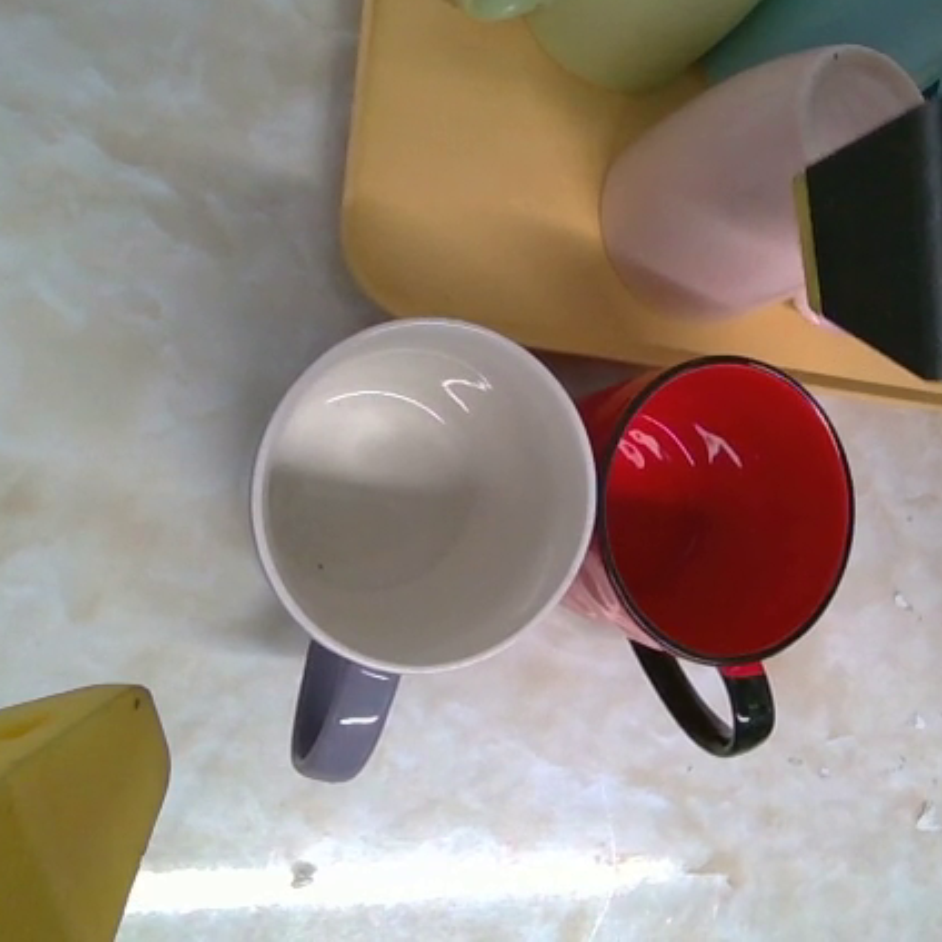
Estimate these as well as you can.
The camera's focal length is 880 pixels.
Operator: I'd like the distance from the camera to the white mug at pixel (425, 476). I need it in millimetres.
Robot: 296 mm
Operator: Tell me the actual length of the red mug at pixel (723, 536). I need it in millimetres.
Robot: 124 mm
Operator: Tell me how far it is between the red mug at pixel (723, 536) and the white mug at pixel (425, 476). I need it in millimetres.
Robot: 108 mm
